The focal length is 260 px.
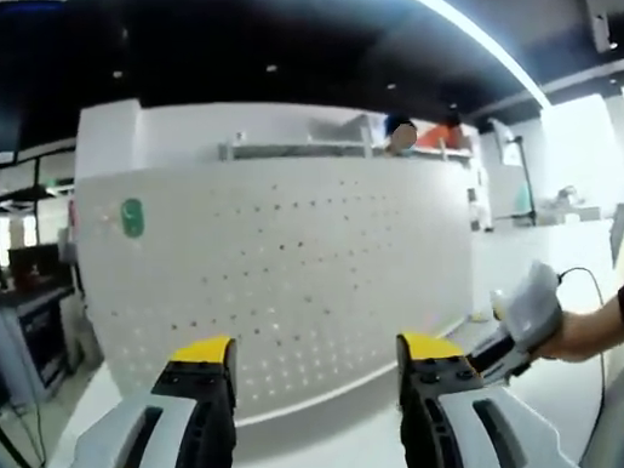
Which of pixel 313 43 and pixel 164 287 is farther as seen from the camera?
pixel 313 43

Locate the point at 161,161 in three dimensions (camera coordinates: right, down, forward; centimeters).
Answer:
(-158.5, -73.4, 230.6)

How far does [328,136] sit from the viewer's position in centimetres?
302.0

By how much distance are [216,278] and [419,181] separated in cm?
37.5

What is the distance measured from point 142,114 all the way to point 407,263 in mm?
3056

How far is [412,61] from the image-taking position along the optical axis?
7.995 ft

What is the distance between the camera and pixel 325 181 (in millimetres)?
354

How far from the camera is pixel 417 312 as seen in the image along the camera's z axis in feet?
1.422

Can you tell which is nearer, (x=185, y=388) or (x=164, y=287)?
(x=185, y=388)

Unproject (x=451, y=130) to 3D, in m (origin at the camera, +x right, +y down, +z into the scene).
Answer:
(2.650, -1.920, 4.083)

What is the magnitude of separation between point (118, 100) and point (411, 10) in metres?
3.182

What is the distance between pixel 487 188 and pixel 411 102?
7.882 feet

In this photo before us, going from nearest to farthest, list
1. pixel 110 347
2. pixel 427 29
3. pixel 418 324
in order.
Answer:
pixel 110 347
pixel 418 324
pixel 427 29

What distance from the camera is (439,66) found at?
8.326ft

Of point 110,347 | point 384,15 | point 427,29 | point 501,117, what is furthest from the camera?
point 501,117

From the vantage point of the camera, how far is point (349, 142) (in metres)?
2.605

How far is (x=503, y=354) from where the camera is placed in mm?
201

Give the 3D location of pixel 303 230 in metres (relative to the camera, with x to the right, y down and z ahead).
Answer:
(-0.011, -0.004, 0.339)

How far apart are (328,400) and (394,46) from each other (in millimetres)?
3088

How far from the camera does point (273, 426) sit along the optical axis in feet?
0.964

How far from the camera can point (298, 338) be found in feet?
1.101

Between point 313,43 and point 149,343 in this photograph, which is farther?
point 313,43

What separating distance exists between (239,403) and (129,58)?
2704 mm
